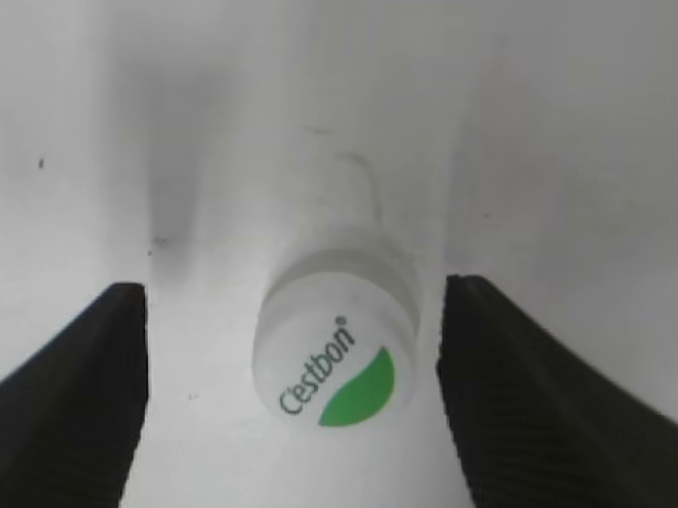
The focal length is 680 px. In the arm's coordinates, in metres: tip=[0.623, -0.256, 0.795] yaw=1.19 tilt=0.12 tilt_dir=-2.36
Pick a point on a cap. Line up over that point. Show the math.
Cap: pixel (335, 353)
Spot straight below the gripper: (296, 331)
Error right in the image: about 0.008 m
Error up in the image: about -0.003 m
Image right, in the arm's axes = (cos(yaw), sin(yaw)) = (cos(1.19), sin(1.19)) = (0.372, 0.928)
Image up, in the arm's axes = (-sin(yaw), cos(yaw)) = (-0.928, 0.372)
Move = error right * image right + error up * image up = 0.008 * (0.372, 0.928) + (-0.003) * (-0.928, 0.372) = (0.006, 0.006) m
New position = tip + move = (0.623, -0.256) + (0.006, 0.006) = (0.629, -0.250) m
Length of the move = sqrt(0.006^2 + 0.006^2) = 0.008 m
Lined up before the move (within 0.02 m)? 0.008 < 0.02, so yes
